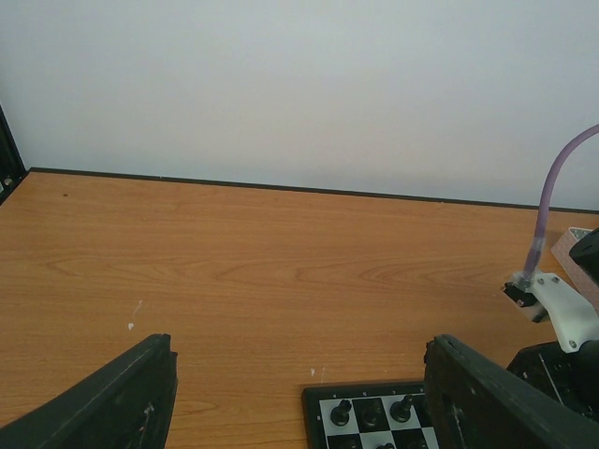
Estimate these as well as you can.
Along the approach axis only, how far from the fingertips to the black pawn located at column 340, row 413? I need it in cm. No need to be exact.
17

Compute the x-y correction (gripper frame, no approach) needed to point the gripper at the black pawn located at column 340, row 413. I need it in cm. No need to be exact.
4 right and 23 down

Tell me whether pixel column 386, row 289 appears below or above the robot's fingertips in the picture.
above

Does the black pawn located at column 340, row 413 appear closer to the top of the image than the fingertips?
no

